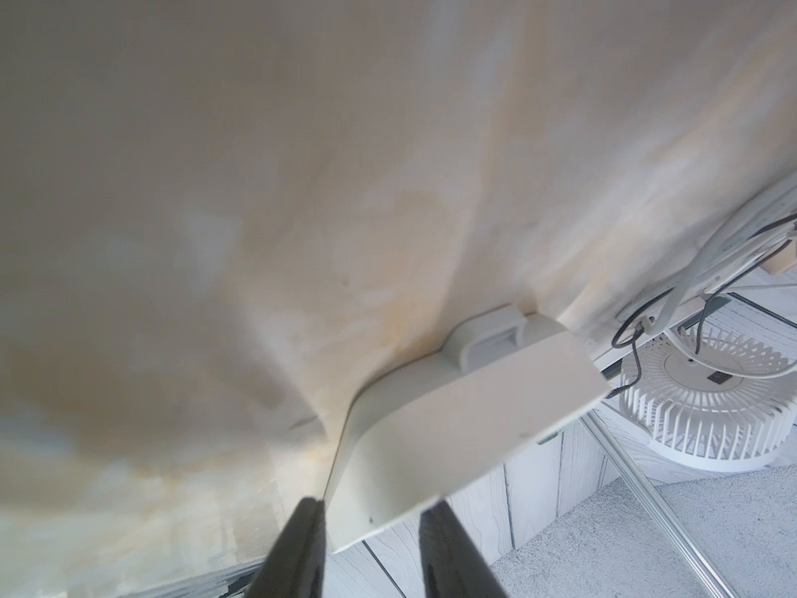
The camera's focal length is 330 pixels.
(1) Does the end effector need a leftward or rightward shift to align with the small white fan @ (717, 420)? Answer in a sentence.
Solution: For alignment with the small white fan @ (717, 420), the direction of travel is right.
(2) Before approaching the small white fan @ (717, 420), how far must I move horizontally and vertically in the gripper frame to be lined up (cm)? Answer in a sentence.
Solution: The in-plane displacement from the gripper axis to the small white fan @ (717, 420) amounts to 31.8 cm right and 12.7 cm down.
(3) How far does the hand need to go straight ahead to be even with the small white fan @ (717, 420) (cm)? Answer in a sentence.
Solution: Measured along the approach axis, the fingertips are short of the small white fan @ (717, 420) by 15.8 cm.
